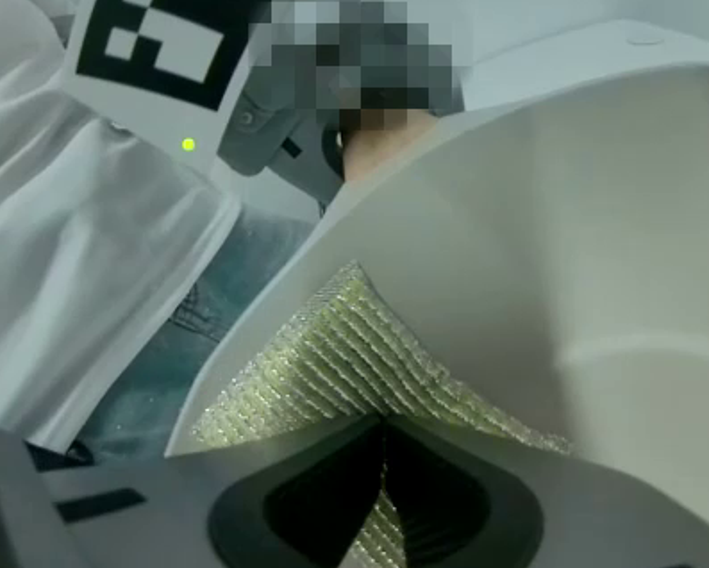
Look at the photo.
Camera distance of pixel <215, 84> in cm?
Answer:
7.9 centimetres
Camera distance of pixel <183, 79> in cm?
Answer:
7.3 centimetres
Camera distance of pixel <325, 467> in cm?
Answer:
7.0 centimetres
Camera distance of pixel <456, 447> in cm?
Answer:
7.0 centimetres
